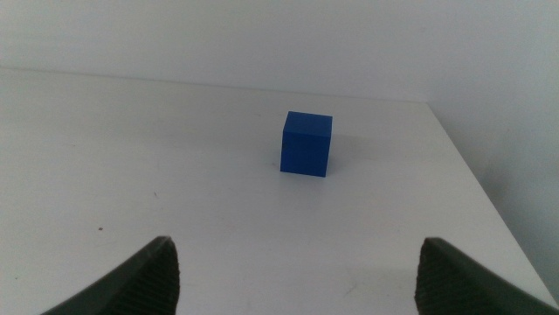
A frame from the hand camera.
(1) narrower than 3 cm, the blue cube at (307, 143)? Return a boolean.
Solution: False
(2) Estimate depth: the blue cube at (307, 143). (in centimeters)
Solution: About 42.1 cm.
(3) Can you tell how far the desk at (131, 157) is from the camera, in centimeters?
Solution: About 44.3 cm.
